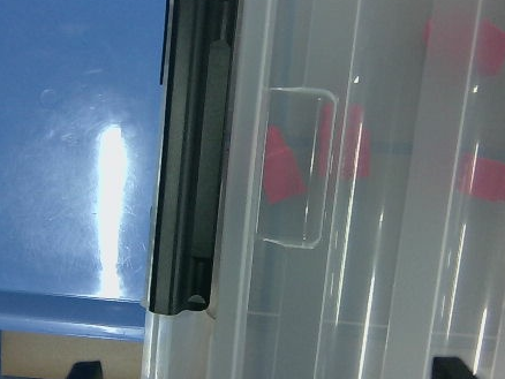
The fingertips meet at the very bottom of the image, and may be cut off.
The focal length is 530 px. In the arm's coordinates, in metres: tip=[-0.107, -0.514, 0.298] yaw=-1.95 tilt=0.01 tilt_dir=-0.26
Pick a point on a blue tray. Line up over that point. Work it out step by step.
Blue tray: pixel (17, 96)
Going straight down, the gripper lands at: (239, 209)
Error right in the picture ≈ -0.183 m
Error up in the picture ≈ 0.100 m
Picture right, in the arm's axes = (cos(yaw), sin(yaw)) = (cos(-1.95), sin(-1.95)) = (-0.370, -0.929)
Picture up, in the arm's axes = (-sin(yaw), cos(yaw)) = (0.929, -0.370)
Move = error right × picture right + error up × picture up = -0.183 × (-0.370, -0.929) + 0.100 × (0.929, -0.370) = (0.161, 0.133) m
Target = tip + move = (-0.107, -0.514) + (0.161, 0.133) = (0.054, -0.381) m
Length of the move = √(0.161² + 0.133²) = 0.209 m
Lined up already (within 0.02 m)? 0.209 ≥ 0.02, so no
